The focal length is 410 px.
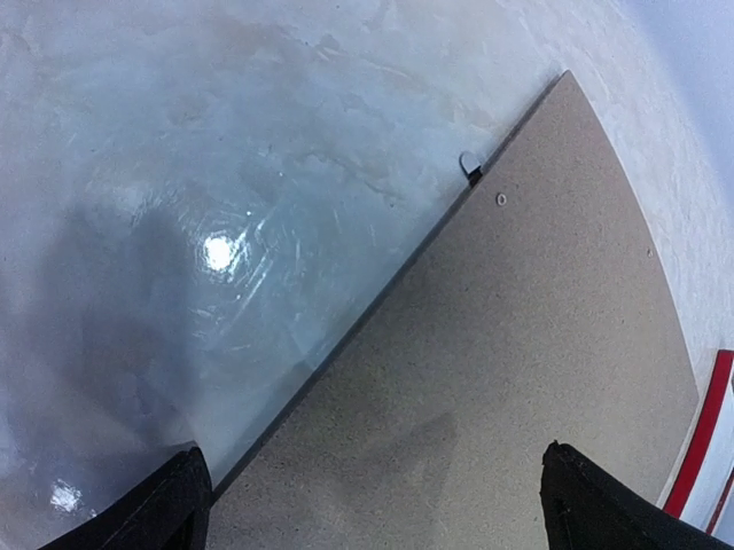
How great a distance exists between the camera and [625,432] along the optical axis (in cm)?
19.5

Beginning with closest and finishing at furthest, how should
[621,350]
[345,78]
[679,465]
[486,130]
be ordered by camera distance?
1. [345,78]
2. [486,130]
3. [621,350]
4. [679,465]

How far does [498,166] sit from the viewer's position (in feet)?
0.459

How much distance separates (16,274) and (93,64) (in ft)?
0.192

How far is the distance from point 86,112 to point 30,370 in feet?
0.220

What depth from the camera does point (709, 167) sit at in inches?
11.33

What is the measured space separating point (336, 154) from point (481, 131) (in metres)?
0.060

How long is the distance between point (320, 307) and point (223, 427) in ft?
0.139

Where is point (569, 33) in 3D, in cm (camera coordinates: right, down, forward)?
(10.9, -13.1, 17.3)

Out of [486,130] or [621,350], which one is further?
[621,350]

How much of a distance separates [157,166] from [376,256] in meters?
0.066

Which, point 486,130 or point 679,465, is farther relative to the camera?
point 679,465

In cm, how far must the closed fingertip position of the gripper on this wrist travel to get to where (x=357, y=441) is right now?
2.1

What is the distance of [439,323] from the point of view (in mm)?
128

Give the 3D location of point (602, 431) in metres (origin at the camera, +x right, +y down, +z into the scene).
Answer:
(0.125, 0.083, 0.180)

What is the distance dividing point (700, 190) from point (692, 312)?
109 mm

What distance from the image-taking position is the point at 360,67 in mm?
117

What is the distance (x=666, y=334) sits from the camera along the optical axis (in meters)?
0.219

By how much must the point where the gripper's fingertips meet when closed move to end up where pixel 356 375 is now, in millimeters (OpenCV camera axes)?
(-5, -22, 20)

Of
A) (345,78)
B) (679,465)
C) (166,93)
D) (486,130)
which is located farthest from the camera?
(679,465)

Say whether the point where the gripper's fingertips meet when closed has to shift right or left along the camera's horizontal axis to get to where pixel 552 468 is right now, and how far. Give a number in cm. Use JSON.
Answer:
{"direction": "right", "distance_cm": 4.5}

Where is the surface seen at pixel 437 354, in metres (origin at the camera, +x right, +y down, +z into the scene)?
(0.022, 0.025, 0.128)

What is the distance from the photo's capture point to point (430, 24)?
5.13 inches

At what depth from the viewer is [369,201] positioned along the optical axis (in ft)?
0.386

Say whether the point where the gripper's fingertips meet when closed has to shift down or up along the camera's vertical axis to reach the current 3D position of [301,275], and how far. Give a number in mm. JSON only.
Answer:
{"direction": "up", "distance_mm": 51}

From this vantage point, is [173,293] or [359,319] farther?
[359,319]

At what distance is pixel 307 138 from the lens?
10.9 centimetres
